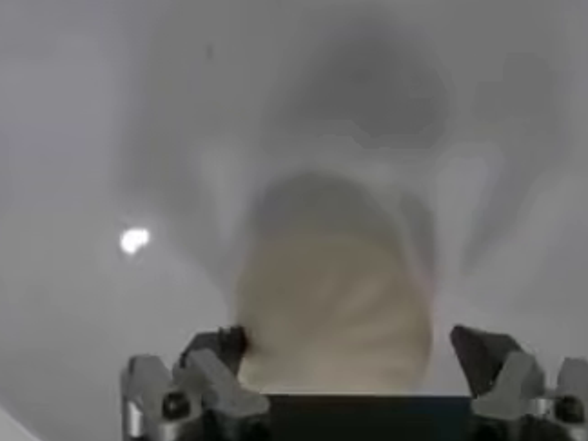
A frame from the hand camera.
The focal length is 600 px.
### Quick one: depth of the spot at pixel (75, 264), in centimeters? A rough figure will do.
24

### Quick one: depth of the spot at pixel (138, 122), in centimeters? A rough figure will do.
23

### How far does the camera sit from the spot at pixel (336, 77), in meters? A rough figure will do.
0.24

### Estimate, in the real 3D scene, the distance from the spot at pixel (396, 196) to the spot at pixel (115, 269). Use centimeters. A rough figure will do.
12

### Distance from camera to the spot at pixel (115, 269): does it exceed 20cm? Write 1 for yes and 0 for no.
1

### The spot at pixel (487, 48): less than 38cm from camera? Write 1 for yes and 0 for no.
1

